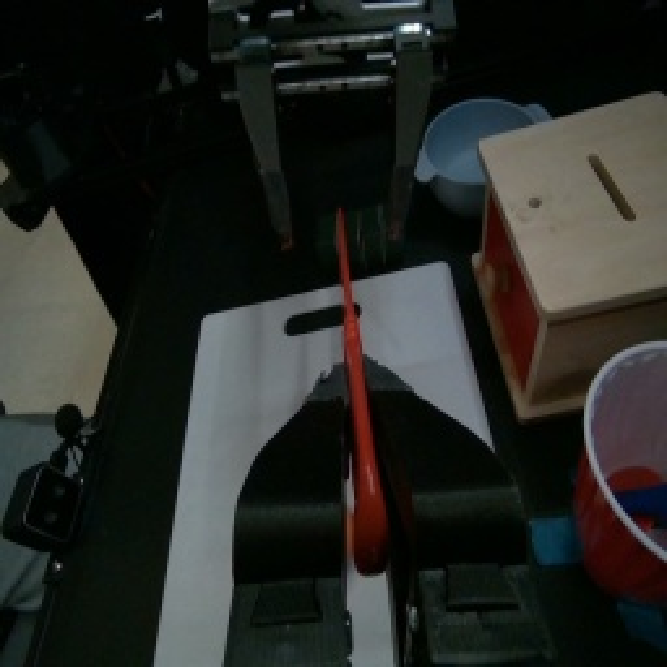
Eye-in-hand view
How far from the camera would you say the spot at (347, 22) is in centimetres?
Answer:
It's roughly 22.8 centimeters from the lens.
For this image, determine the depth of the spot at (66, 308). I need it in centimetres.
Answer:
159.6 centimeters from the camera.
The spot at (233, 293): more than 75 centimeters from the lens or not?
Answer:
no
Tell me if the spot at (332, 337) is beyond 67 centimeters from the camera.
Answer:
no
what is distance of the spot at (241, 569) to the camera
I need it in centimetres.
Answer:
It's 7.1 centimeters away.
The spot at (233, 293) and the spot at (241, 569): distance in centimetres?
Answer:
My estimate is 42.0 centimeters.
